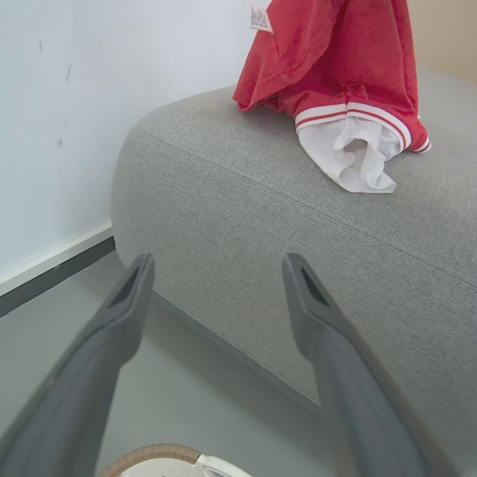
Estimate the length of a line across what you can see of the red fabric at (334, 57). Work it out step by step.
Actual span ≈ 17.1 cm
Endpoints: (255, 39), (416, 77)
Span in pixels = √((416 - 255)² + (77 - 39)²) = 165 px
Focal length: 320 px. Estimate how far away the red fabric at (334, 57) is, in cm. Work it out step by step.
Depth = focal length × actual span / span in pixels = 320 × 17.1 / 165 = 33.2 cm
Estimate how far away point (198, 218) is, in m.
0.359
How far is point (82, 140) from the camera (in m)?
0.500
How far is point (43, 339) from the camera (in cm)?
50.1
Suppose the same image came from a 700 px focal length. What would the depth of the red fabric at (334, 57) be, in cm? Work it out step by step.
Depth = focal length × actual span / span in pixels = 700 × 17.1 / 165 = 72.5 cm
